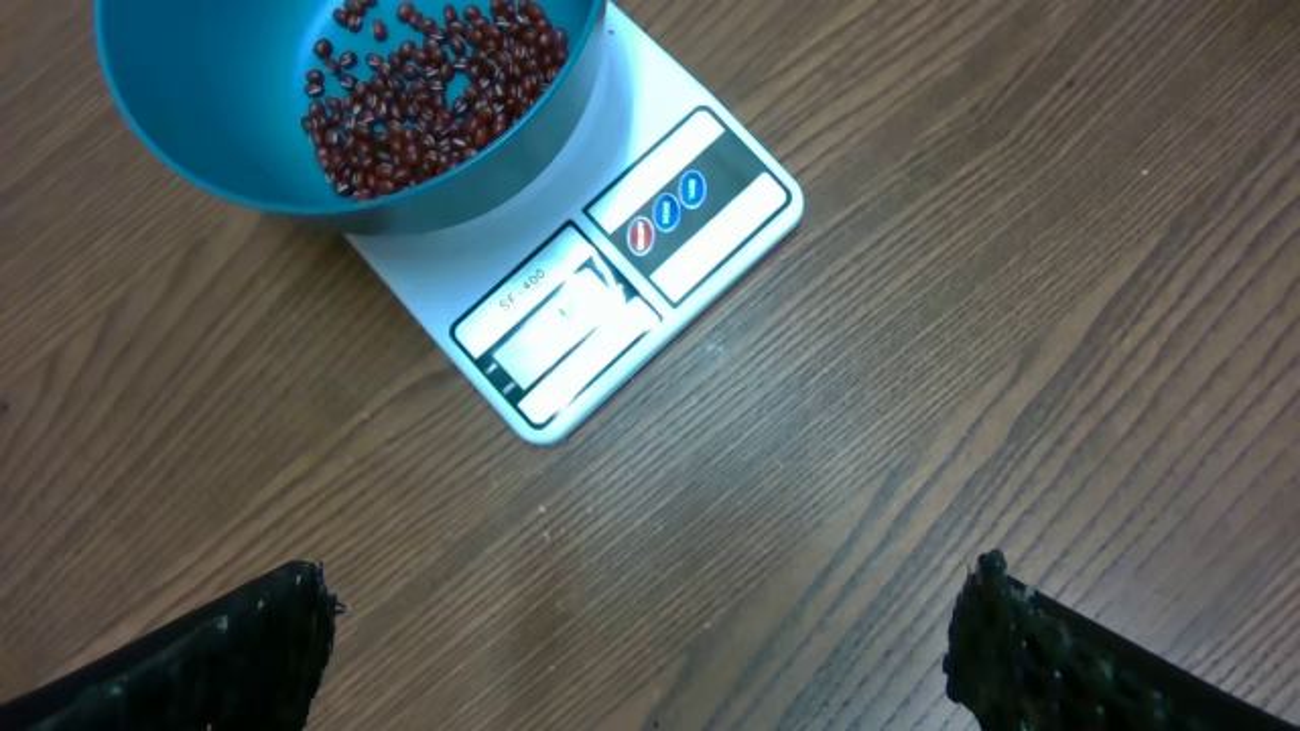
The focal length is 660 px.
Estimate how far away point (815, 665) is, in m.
0.251
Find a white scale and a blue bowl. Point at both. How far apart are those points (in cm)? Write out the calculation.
White scale: pixel (602, 256), depth ≈ 26.7 cm
Blue bowl: pixel (206, 59), depth ≈ 23.7 cm
Difference across the image ≈ 15.7 cm
Depth difference = 26.7 - 23.7 = 3.0 cm
Distance = sqrt(difference across the image^2 + depth difference^2) = sqrt(15.7^2 + 3.0^2) = 16.0 cm
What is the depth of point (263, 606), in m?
0.079
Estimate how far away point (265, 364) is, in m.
0.291
